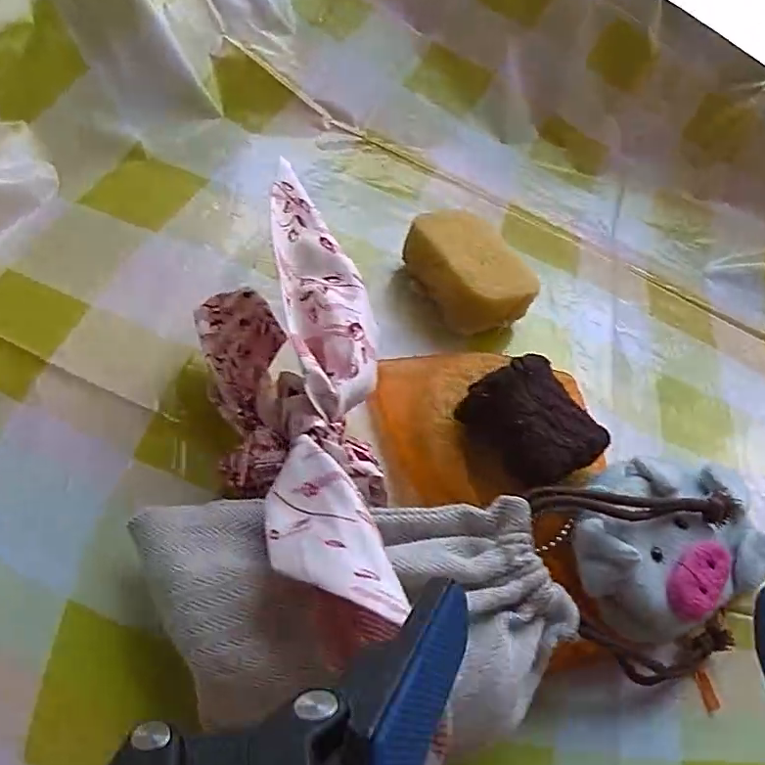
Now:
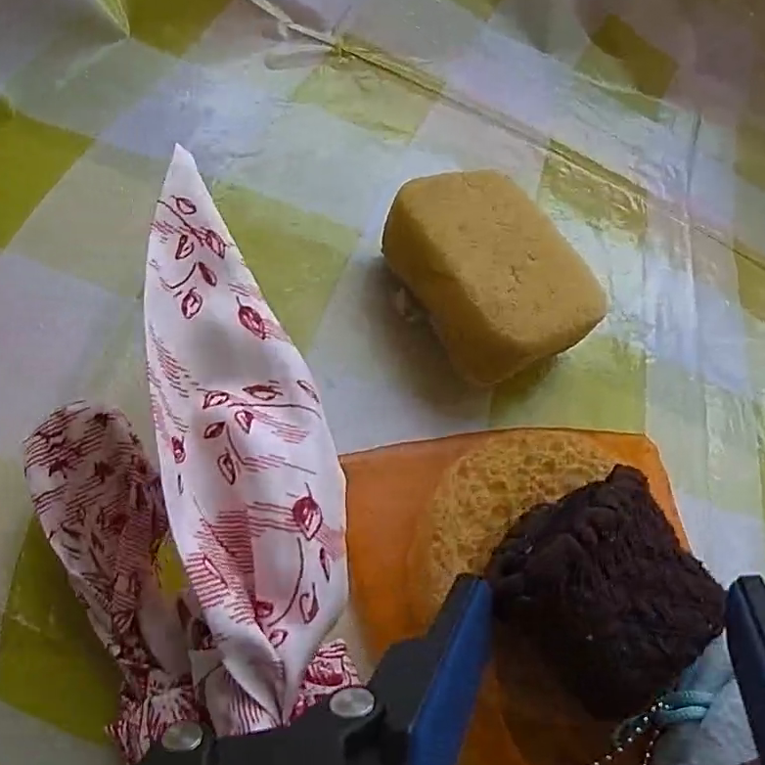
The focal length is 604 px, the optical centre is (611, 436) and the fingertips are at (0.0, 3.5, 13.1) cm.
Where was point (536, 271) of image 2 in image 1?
[496, 265]
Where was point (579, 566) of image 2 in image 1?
[513, 383]
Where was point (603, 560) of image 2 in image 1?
[527, 384]
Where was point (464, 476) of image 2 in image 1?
[450, 369]
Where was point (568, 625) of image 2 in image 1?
[505, 413]
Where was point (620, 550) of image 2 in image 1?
[536, 383]
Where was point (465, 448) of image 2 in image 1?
[450, 360]
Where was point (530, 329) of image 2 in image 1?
[492, 292]
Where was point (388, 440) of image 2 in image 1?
[406, 355]
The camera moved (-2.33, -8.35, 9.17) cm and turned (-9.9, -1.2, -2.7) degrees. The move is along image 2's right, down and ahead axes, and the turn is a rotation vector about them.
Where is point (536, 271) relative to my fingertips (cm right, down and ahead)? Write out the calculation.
Match in image 1: (496, 265)
Lens distortion: small
Without the rotation = (496, 265) rotated by (9.9, 1.2, 2.7) degrees = (513, 141)
Shift in y = 141 - 271 = -130 px
Pixels from centre = 141 - 436 = -295 px
Depth = (focal length × move down - pixels from centre × move ahead) / shift = (604 × (-8.35) - (-295) × 9.17) / (-130) = (-5043.4 - (-2705.15)) / (-130) = -2338.25 / (-130) = 18.0 cm
Right of the camera ≈ -2.3 cm
Down from the camera ≈ -5.1 cm
Offset = (right, down, depth) - fingertips = (-2.3, -5.1, 18.0) - (0.0, 3.5, 13.1) = (-2.3, -8.6, 4.9) cm
Would the fingertips close on that exact spot? no
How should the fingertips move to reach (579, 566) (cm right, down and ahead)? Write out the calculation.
Match in image 1: (513, 383)
Lens distortion: small
Without the rotation = (513, 383) rotated by (9.9, 1.2, 2.7) degrees = (528, 271)
Shift in y = 271 - 566 = -295 px
Pixels from centre = 271 - 436 = -165 px
Depth = (focal length × move down - pixels from centre × move ahead) / shift = (604 × (-8.35) - (-165) × 9.17) / (-295) = (-5043.4 - (-1513.05)) / (-295) = -3530.35 / (-295) = 12.0 cm
Right of the camera = (x - centre x) × depth / focal length = (579 - 611) × 12.0 / 604 = -0.6 cm
Down from the camera = (y - centre y) × depth / focal length = (566 - 436) × 12.0 / 604 = 2.6 cm
Offset = (right, down, depth) - fingertips = (-0.6, 2.6, 12.0) - (0.0, 3.5, 13.1) = (-0.6, -0.9, -1.1) cm
Would the fingertips close on that exact spot? maybe
